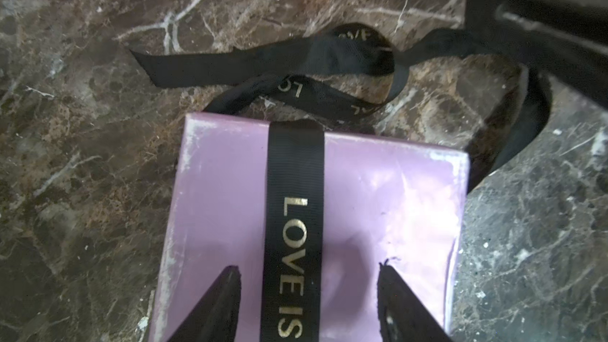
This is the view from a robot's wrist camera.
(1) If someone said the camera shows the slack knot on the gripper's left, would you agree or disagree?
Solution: disagree
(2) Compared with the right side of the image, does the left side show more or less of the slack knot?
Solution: less
